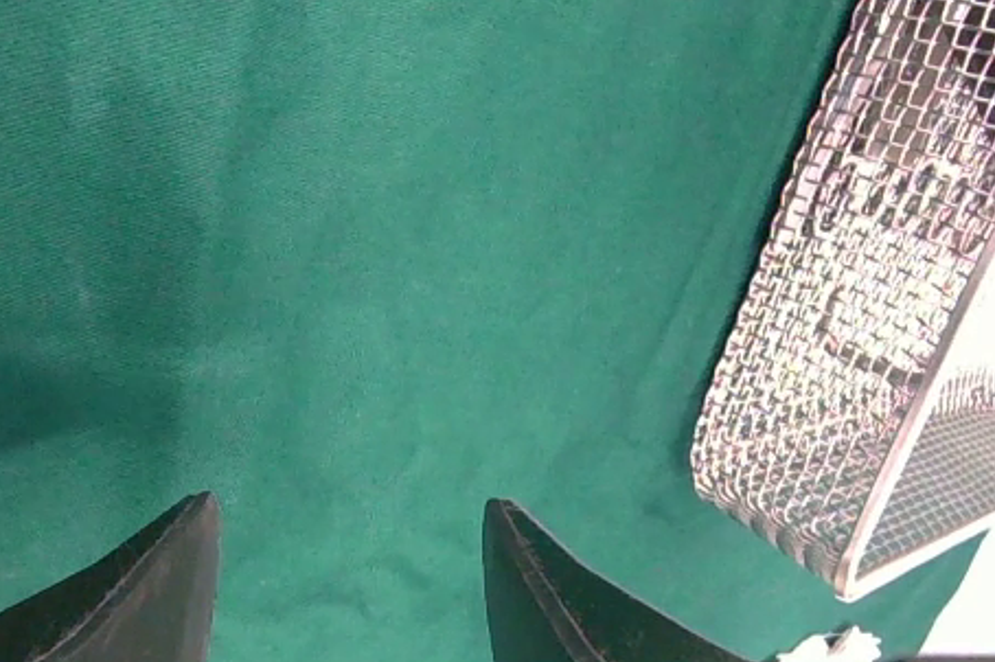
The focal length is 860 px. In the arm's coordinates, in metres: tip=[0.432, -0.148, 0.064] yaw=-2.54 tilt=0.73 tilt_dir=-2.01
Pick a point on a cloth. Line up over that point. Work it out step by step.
Cloth: pixel (334, 200)
Spot straight below the gripper: (234, 419)
Offset right in the image: about 0.024 m
Offset up in the image: about 0.043 m
Image right, in the arm's axes = (cos(yaw), sin(yaw)) = (cos(-2.54), sin(-2.54)) = (-0.824, -0.566)
Image up, in the arm's axes = (-sin(yaw), cos(yaw)) = (0.566, -0.824)
Move = offset right * image right + offset up * image up = 0.024 * (-0.824, -0.566) + 0.043 * (0.566, -0.824) = (0.005, -0.049) m
Target = tip + move = (0.432, -0.148) + (0.005, -0.049) = (0.437, -0.197) m
Distance to move = sqrt(0.005^2 + (-0.049)^2) = 0.049 m
Lined up to begin with (within 0.02 m)? 0.049 >= 0.02, so no
